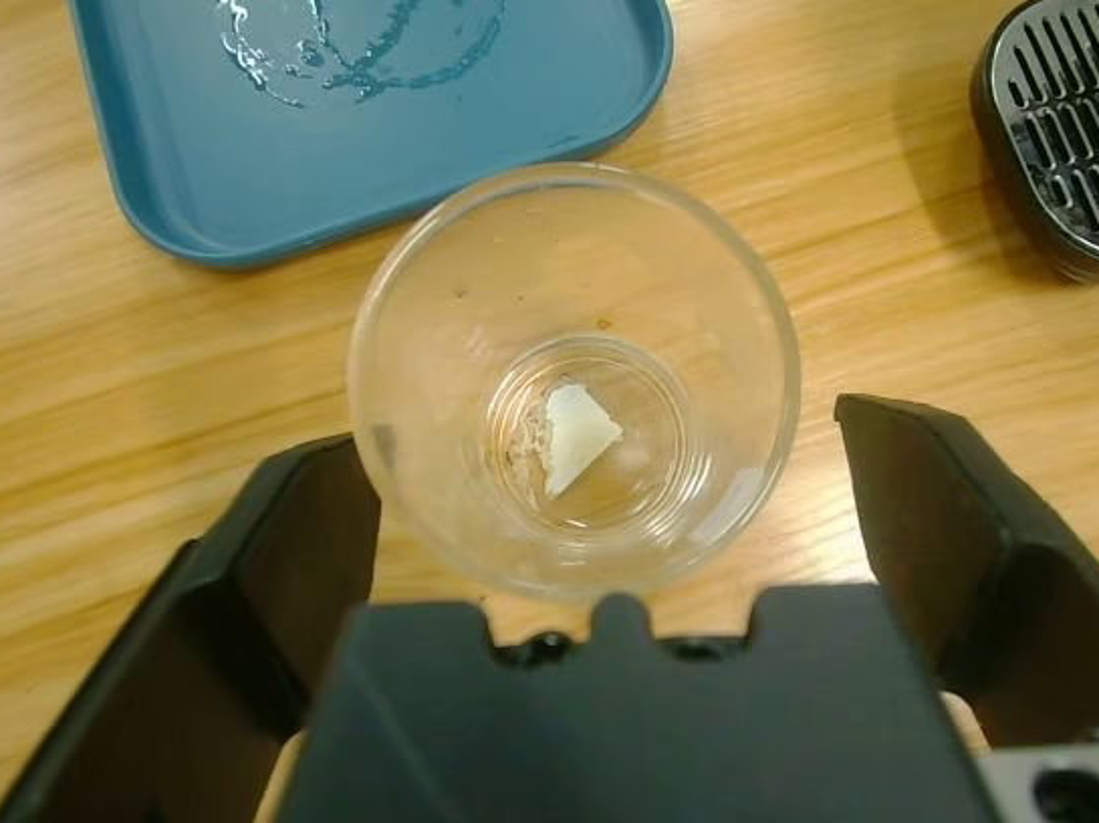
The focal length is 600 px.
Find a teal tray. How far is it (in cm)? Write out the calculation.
Location: (206, 176)
Edges: (95, 109), (650, 109)
Apparent size = 650 - 95 = 555 px
Physical size ≈ 16.6 cm
Depth = focal length * physical size / apparent size = 600 * 16.6 / 555 = 17.9 cm
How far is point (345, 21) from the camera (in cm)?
18.6
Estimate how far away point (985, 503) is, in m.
0.08
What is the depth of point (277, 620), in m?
0.08
